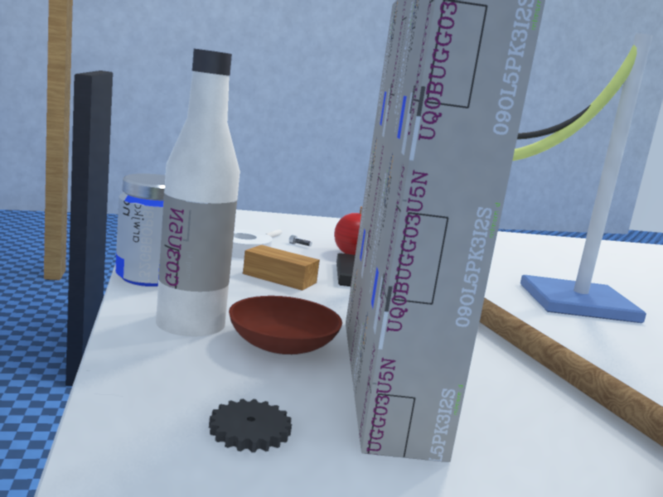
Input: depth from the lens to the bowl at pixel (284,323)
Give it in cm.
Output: 57
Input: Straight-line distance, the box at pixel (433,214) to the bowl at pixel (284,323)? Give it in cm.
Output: 25
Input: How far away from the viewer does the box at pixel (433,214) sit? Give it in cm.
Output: 36
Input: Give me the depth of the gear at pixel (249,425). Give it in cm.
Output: 40
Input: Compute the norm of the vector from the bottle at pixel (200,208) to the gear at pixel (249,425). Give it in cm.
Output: 19
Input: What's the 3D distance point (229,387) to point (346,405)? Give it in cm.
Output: 9
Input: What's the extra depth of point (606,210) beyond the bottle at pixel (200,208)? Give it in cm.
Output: 23
